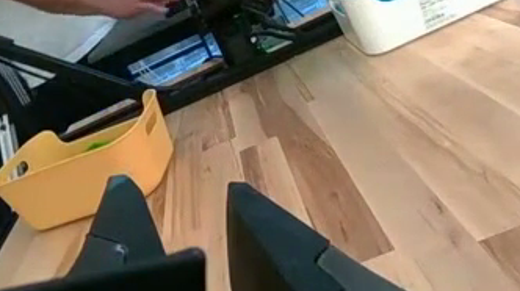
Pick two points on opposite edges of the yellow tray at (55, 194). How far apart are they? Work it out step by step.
Physical size ≈ 20.1 cm
Opposite edges: (3, 199), (167, 134)
Size in pixels = sqrt((167 - 3)^2 + (199 - 134)^2) = 176 px
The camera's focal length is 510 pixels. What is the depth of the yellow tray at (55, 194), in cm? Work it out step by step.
Depth = focal length * physical size / size in pixels = 510 * 20.1 / 176 = 58.2 cm
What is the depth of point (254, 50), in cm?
75.7
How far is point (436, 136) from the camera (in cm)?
41.2
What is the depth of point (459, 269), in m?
0.290
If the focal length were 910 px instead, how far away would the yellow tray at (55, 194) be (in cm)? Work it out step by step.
Depth = focal length * physical size / size in pixels = 910 * 20.1 / 176 = 103.9 cm
